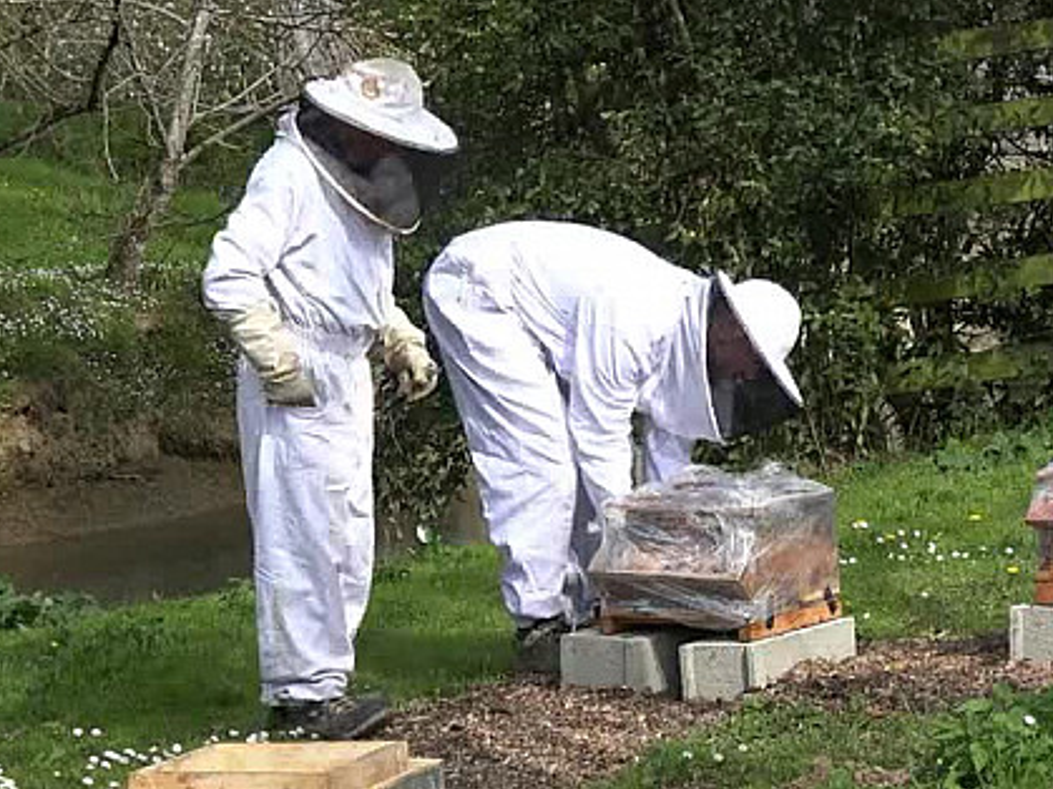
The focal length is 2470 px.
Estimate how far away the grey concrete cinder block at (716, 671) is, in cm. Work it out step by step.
Opposite edges: (678, 672), (746, 672)
True size ≈ 24.6 cm
Size in pixels = 746 - 678 = 68 px
Distance from the camera = focal length · true size / size in pixels = 2470 · 24.6 / 68 = 893.6 cm
